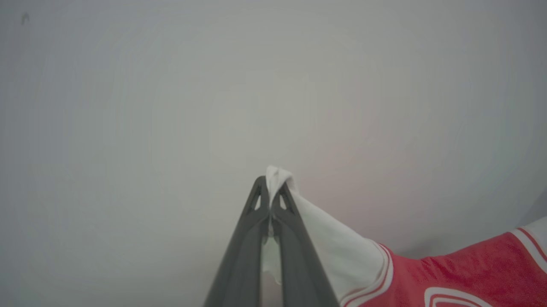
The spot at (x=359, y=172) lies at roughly 33.6 centimetres from the camera.
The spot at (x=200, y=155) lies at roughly 29.3 centimetres from the camera.
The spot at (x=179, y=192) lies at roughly 29.6 centimetres from the camera.
